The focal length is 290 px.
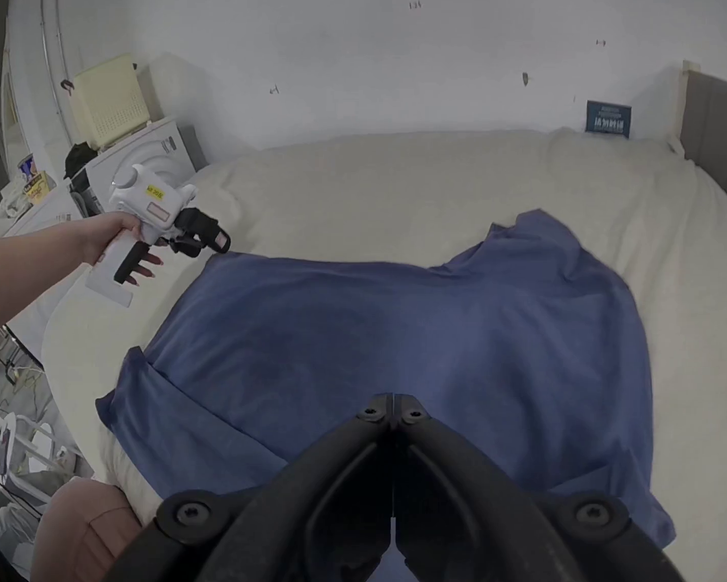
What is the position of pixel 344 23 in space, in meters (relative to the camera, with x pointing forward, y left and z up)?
(0.731, 0.098, 0.941)

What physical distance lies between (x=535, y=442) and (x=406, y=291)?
0.714ft

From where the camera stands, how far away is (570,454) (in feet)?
0.552

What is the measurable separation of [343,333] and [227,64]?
139.9cm

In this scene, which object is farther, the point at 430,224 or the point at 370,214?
the point at 370,214

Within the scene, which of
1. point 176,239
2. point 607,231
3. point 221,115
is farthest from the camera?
point 221,115

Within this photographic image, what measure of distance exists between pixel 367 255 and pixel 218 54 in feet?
4.447

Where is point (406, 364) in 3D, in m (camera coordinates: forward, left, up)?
(0.278, -0.041, -0.073)

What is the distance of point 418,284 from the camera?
0.346m

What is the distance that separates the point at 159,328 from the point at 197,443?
0.247m

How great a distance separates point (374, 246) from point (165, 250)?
1.795ft

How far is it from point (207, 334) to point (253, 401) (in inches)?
5.56

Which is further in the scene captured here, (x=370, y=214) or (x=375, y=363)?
(x=370, y=214)

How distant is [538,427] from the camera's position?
194 millimetres

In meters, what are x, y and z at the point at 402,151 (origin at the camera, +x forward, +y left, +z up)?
(0.733, -0.102, 0.386)

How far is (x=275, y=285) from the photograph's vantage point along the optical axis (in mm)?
406

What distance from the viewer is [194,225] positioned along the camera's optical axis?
41.6cm

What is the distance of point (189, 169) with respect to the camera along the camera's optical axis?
4.257 ft

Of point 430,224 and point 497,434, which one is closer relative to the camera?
point 497,434

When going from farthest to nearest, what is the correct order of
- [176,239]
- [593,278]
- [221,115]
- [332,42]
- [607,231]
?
[221,115]
[332,42]
[176,239]
[607,231]
[593,278]

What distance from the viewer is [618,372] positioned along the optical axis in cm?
19.1

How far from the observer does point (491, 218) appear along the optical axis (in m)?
0.413

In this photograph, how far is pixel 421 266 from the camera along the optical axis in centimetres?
37.4
